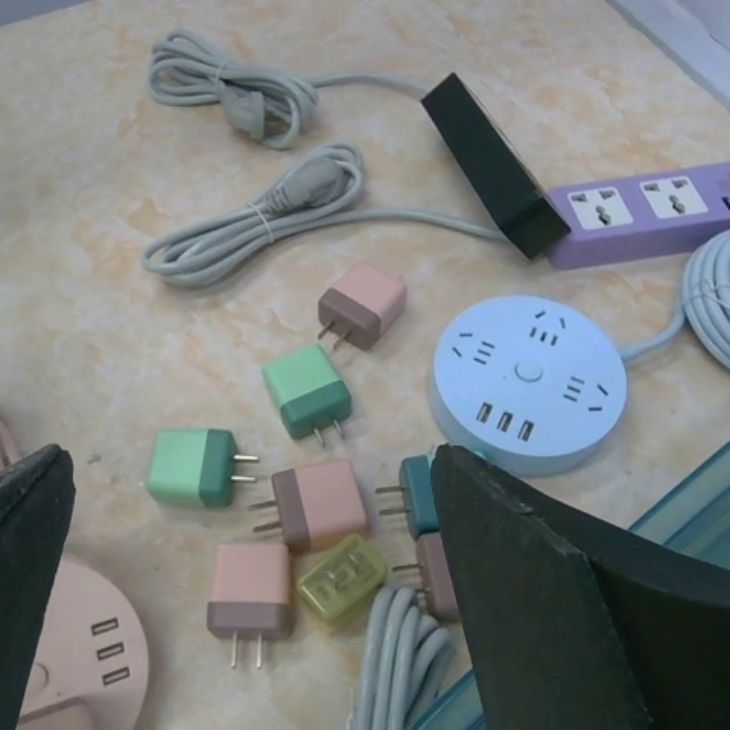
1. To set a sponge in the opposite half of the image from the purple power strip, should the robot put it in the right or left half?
Left
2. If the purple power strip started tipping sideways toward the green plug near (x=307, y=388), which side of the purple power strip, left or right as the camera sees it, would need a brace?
Left
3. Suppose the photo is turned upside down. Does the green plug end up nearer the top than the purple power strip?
Yes
